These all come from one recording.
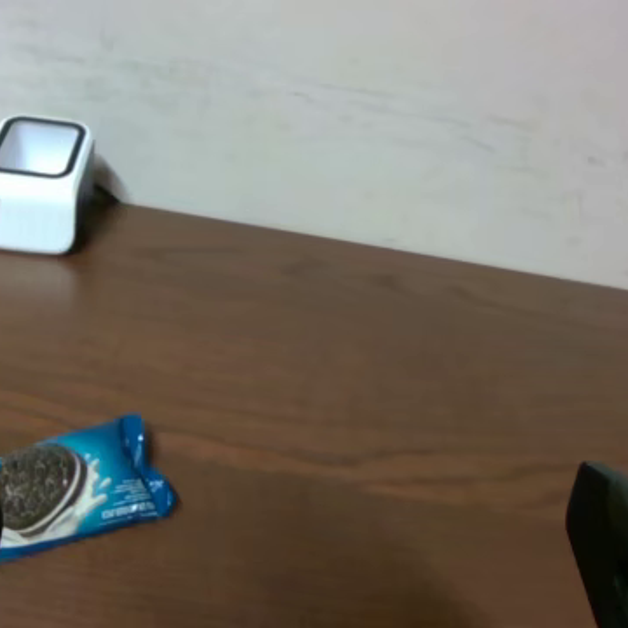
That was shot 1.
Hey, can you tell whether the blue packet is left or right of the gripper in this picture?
left
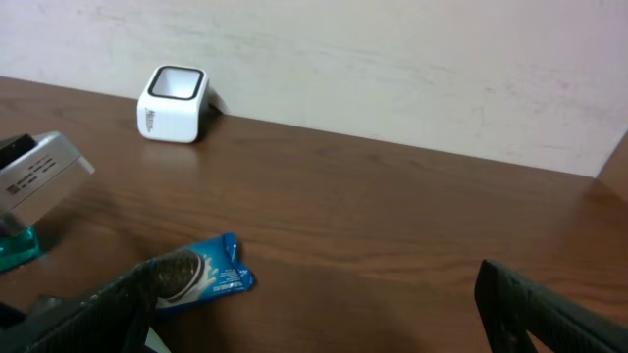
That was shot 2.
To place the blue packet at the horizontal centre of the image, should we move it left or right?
right
